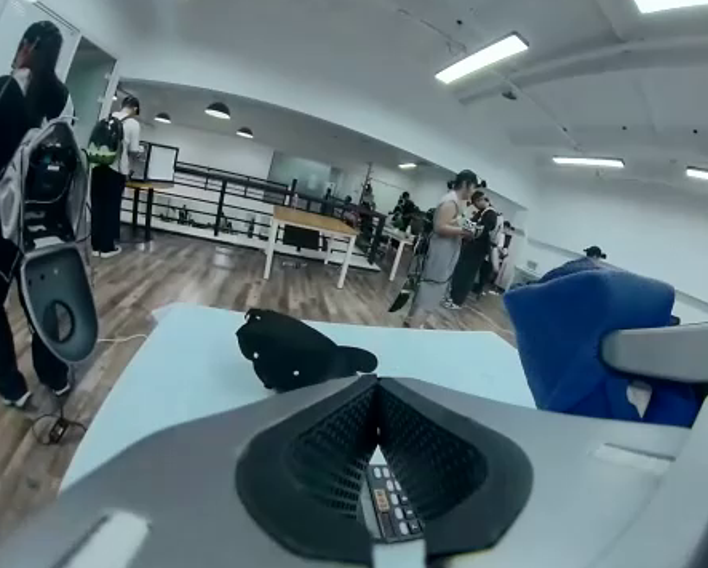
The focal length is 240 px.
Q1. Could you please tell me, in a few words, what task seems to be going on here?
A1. Handling items on a table

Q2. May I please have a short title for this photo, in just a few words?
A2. Gripper's view of a busy workspace

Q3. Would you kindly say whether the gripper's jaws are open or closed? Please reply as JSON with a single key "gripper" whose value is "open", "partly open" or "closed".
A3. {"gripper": "partly open"}

Q4. How far is the surface at <390, 130> from me, looking through this camera? Reply in plain English.
A4. The depth of the surface at <390, 130> is 10.8ft.

Q5. Is it the surface at <548, 372> or the surface at <510, 77> that's farther from the camera? Reply in plain English.
A5. Between the surface at <548, 372> and the surface at <510, 77>, the object deeper in the scene is the surface at <510, 77>.

Q6. Does the cloth located at <592, 333> lie beyond 0.8ft of the camera? Reply YES or NO.
A6. NO

